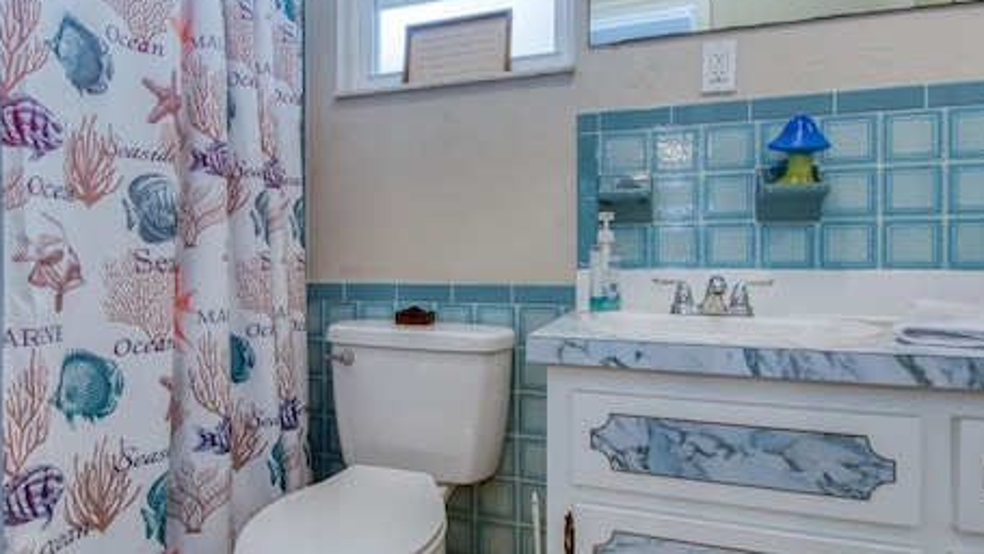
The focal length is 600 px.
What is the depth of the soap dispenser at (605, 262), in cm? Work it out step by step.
Edge pixels: (604, 211), (605, 311)
True size ≈ 23.2 cm
Size in pixels = √((605 − 604)² + (311 − 211)²) = 100 px
Depth = focal length × true size ÷ size in pixels = 600 × 23.2 ÷ 100 = 139.2 cm
